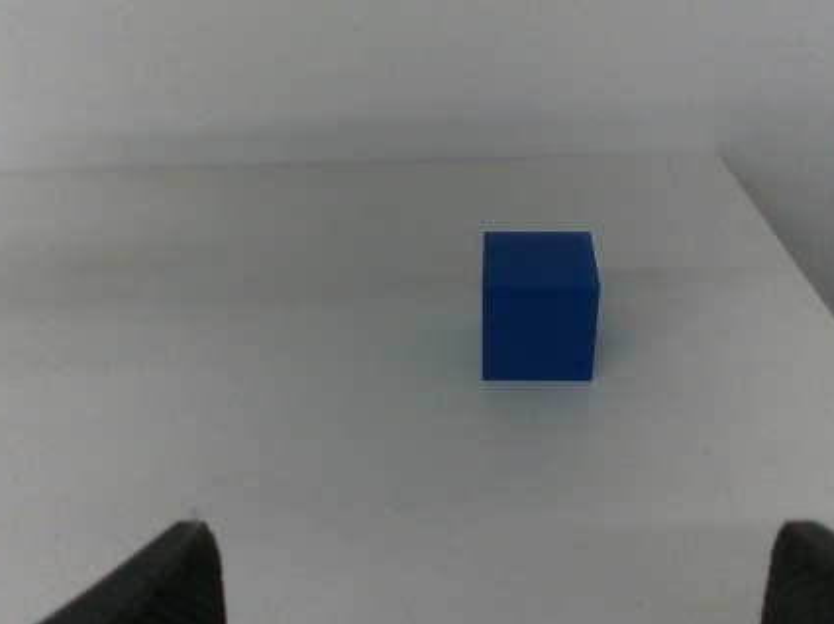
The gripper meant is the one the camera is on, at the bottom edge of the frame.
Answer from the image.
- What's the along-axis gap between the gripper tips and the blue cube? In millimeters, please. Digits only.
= 253
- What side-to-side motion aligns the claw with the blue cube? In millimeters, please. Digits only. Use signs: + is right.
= 33
